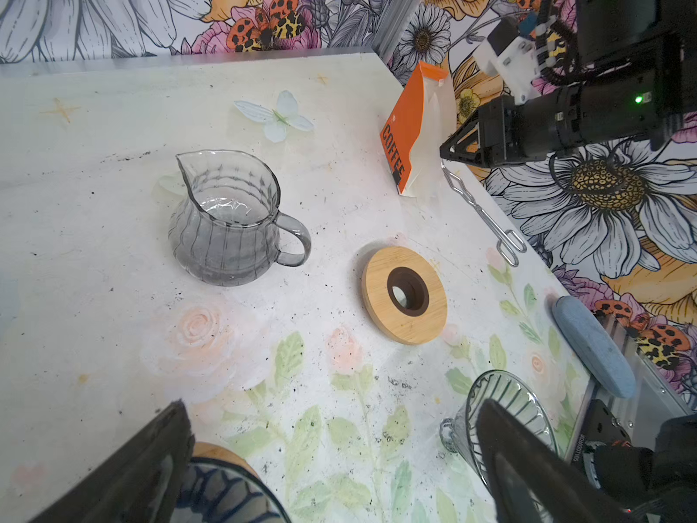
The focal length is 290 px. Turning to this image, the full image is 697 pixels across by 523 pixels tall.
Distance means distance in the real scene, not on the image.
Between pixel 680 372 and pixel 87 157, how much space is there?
97.9 cm

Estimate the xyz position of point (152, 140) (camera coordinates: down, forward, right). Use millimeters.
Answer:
(-134, 332, -232)

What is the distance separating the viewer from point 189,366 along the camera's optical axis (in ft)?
0.857

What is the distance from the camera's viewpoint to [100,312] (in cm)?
24.7

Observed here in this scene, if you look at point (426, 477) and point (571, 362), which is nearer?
point (426, 477)

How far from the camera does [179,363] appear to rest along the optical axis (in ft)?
0.849

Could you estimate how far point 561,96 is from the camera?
0.290 meters

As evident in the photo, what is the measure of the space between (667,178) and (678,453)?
380 millimetres

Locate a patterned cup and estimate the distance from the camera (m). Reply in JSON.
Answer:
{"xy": [221, 494], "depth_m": 0.108}

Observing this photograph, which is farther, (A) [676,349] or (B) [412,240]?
(A) [676,349]

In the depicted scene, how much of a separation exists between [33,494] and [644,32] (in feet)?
1.796

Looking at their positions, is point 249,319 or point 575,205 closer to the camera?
point 249,319

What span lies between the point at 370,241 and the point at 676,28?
31.9cm

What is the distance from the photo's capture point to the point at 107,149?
305 millimetres

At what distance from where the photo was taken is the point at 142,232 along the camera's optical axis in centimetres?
28.8

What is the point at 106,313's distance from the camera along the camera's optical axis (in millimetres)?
248

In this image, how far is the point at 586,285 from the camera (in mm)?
626

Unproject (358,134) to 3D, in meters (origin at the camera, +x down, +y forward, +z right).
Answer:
(-0.204, 0.500, 0.015)

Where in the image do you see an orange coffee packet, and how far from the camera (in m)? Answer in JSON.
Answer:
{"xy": [402, 135], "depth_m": 0.459}
